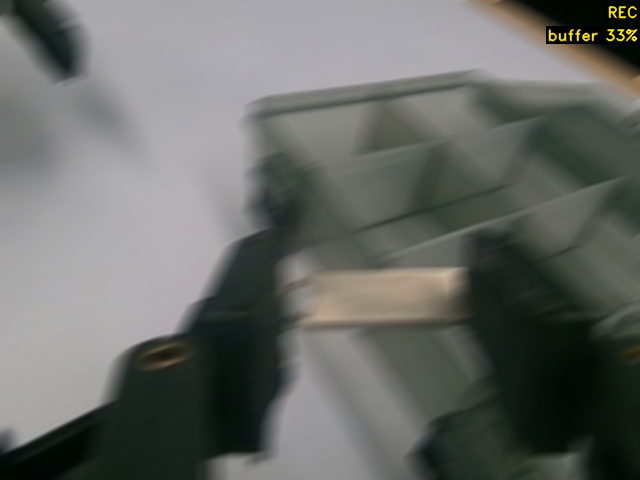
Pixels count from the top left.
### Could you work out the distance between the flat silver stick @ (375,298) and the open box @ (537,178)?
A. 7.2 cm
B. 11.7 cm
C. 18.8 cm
C. 18.8 cm

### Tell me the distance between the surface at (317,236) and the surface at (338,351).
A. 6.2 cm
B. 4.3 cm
B. 4.3 cm

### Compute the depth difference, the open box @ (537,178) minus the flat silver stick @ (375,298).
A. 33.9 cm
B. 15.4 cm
B. 15.4 cm

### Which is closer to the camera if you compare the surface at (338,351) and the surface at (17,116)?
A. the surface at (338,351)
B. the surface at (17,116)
A. the surface at (338,351)

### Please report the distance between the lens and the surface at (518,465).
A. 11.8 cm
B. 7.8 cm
A. 11.8 cm

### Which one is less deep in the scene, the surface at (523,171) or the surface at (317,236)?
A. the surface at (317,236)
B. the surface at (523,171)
A. the surface at (317,236)

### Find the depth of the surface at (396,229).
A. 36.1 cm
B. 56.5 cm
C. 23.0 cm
C. 23.0 cm

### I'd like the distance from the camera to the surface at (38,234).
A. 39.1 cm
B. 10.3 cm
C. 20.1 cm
C. 20.1 cm

